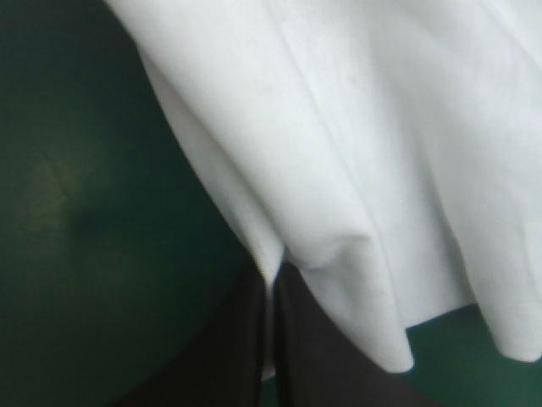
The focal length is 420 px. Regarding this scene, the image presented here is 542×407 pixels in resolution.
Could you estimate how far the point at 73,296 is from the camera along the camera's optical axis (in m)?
0.11

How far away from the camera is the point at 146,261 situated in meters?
0.11

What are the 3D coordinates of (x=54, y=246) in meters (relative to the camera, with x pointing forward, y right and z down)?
(0.104, -0.052, 0.016)

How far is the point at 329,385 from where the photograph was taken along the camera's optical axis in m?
0.06

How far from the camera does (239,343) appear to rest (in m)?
0.08

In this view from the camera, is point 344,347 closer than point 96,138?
Yes

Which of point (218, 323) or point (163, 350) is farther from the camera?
point (163, 350)

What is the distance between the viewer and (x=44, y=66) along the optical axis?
0.09 metres

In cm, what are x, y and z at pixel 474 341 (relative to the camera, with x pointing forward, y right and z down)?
(12.9, 6.3, 4.9)

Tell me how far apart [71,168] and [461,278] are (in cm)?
11.2

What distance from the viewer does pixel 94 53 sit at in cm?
9.3

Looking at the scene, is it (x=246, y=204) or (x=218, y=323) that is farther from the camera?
(x=246, y=204)

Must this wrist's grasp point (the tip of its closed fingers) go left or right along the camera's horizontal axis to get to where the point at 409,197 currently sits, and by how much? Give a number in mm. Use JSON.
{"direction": "right", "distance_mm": 40}

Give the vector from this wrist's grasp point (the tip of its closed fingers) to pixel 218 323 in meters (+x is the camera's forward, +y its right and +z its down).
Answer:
(-0.036, -0.011, -0.003)

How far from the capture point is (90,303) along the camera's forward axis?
10.9 centimetres

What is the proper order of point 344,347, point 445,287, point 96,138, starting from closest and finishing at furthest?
point 344,347, point 96,138, point 445,287

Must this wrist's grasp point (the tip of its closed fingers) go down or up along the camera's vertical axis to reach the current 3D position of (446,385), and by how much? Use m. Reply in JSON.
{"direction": "down", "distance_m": 0.032}

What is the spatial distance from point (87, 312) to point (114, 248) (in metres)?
0.02

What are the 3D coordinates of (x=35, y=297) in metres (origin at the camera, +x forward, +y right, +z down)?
(0.108, -0.059, 0.029)

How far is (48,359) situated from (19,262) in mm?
30

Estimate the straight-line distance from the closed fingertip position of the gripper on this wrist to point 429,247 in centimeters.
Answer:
4.8

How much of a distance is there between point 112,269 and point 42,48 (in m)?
0.05

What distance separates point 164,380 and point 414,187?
86 millimetres

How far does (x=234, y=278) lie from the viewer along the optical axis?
11.3cm

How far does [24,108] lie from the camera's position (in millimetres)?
93

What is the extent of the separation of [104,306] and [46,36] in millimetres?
67

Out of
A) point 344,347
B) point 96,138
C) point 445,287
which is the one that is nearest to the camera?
point 344,347
